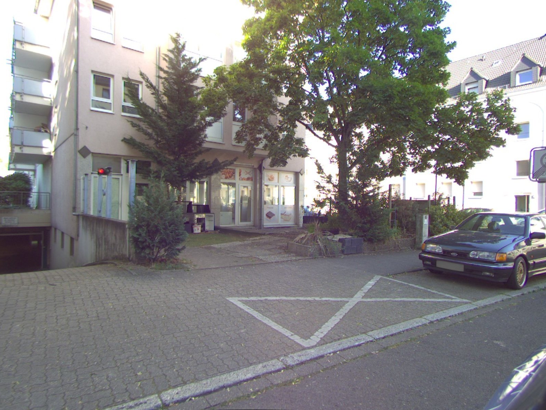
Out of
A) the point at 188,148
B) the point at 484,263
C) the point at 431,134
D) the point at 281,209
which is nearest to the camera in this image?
the point at 484,263

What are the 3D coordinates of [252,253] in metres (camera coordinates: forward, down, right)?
(8.90, 1.21, -0.55)

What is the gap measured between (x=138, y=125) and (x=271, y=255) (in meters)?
6.92

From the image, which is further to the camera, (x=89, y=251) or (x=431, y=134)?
(x=431, y=134)

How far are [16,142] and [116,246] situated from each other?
45.9 ft

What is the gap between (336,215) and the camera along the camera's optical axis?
35.8 ft

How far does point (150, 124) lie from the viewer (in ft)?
38.1

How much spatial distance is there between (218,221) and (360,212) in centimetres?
801

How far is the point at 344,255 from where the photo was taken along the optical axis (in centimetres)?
910

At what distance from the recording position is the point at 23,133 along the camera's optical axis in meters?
17.5

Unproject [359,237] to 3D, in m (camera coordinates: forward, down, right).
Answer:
(9.68, 0.88, 2.41)

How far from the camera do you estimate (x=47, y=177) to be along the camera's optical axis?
20409mm

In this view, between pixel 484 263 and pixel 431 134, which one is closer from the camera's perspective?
pixel 484 263

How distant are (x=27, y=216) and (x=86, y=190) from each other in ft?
31.7

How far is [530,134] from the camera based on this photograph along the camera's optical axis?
31821 millimetres

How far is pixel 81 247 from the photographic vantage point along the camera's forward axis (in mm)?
11956

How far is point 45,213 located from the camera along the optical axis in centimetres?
1888

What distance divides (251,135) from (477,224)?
8.27m

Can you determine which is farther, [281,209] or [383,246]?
[281,209]

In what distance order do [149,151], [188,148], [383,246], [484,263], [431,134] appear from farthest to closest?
[188,148], [431,134], [149,151], [383,246], [484,263]

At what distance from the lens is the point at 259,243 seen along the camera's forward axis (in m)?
10.5

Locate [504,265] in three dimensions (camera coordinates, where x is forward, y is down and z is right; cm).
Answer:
(634, 104, 413)

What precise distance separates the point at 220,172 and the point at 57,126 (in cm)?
880
